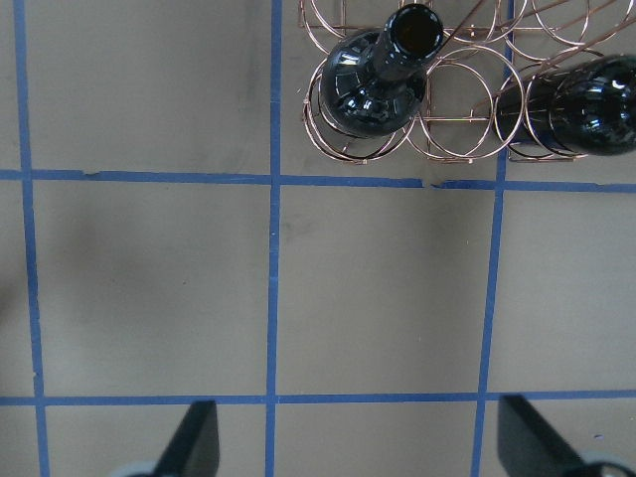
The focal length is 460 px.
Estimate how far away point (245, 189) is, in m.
0.47
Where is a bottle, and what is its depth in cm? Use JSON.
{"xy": [374, 75], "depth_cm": 26.5}
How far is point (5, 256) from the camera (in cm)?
46.1
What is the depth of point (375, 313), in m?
0.50
